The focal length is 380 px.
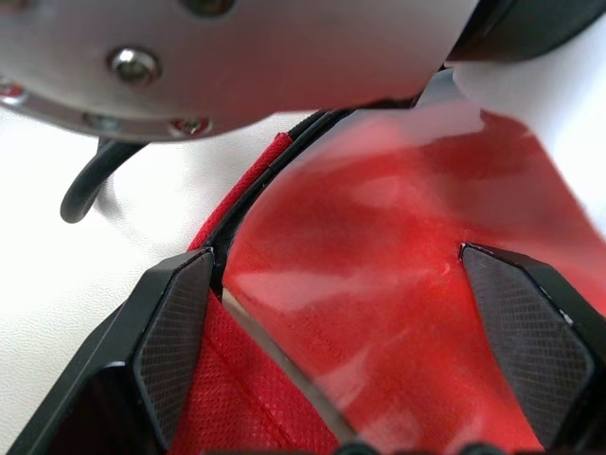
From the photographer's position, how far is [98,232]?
12.3 cm

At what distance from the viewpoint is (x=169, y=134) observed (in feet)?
0.240

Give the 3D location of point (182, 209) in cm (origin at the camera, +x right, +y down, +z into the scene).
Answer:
(-4.0, -0.6, 12.9)

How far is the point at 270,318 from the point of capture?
9.4 cm

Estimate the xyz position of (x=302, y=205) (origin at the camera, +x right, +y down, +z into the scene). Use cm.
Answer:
(0.1, -0.6, 10.9)

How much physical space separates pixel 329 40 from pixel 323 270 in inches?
2.28

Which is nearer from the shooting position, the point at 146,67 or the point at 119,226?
the point at 146,67

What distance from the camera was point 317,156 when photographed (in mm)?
115

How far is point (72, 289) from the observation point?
115mm

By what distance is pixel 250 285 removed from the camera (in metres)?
0.097

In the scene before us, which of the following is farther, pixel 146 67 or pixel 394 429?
pixel 394 429

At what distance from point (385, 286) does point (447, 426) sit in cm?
3.5

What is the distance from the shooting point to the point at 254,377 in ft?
0.279

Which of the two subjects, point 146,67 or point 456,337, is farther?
point 456,337

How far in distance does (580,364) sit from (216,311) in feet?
0.243

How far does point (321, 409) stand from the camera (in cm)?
8.7

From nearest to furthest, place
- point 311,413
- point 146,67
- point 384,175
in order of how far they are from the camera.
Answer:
point 146,67, point 311,413, point 384,175

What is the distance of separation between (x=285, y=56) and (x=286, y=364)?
0.223ft

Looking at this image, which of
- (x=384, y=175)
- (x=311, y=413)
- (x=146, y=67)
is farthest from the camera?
(x=384, y=175)

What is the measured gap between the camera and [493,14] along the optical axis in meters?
0.065

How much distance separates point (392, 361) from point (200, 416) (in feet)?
0.153

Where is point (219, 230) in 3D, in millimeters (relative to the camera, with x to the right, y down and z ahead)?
(-22, 1, 103)

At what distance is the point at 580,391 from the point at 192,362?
7.3 cm
